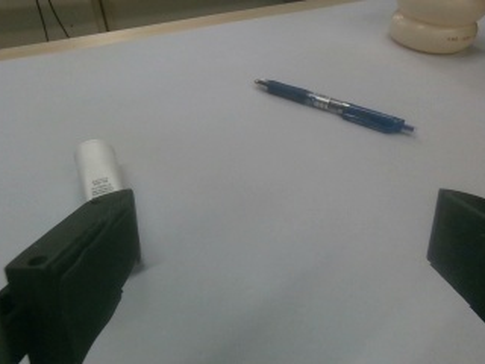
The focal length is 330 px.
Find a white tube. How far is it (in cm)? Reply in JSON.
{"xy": [99, 169], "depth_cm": 19.2}
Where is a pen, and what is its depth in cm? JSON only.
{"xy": [359, 116], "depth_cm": 27.5}
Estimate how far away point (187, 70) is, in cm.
33.6
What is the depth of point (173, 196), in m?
0.208
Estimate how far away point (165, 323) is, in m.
0.150
